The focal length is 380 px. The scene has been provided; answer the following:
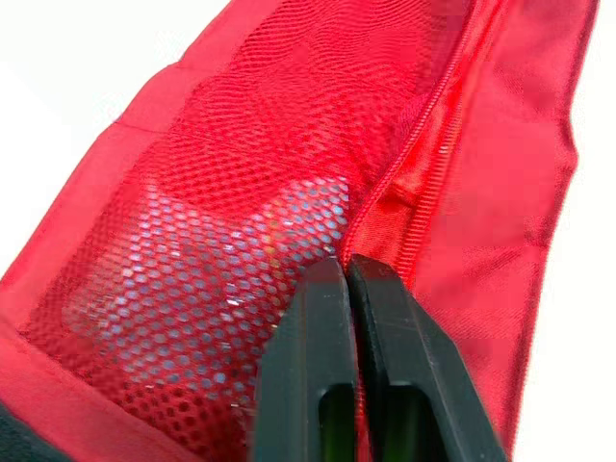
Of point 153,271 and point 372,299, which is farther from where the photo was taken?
point 153,271

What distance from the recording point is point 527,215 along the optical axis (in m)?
0.120

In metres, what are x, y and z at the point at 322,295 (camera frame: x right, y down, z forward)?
(0.003, 0.012, 0.072)

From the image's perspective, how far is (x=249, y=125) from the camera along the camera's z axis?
0.128 m

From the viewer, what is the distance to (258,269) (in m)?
0.103

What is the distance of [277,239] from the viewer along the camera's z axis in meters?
0.107

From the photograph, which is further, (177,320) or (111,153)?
(111,153)

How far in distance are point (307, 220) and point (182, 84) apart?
92 mm

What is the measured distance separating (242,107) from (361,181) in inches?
2.13

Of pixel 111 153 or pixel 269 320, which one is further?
pixel 111 153

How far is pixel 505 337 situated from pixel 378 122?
73mm

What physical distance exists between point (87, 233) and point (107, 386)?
55mm

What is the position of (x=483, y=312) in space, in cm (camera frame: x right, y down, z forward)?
(4.9, 2.3, 10.6)

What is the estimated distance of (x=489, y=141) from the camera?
0.132 meters

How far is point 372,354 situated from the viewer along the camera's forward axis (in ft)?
0.204

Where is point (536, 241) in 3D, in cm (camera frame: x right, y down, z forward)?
(7.0, 0.3, 11.6)

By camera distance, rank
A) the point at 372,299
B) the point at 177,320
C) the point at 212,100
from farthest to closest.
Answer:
the point at 212,100
the point at 177,320
the point at 372,299

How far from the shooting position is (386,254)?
0.359 feet

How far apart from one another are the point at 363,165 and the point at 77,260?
0.095 metres

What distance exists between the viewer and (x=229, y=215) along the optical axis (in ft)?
0.366

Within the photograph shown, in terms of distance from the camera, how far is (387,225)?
112mm

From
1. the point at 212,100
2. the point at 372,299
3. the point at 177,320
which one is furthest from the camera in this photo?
the point at 212,100

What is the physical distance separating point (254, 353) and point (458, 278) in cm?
6.2
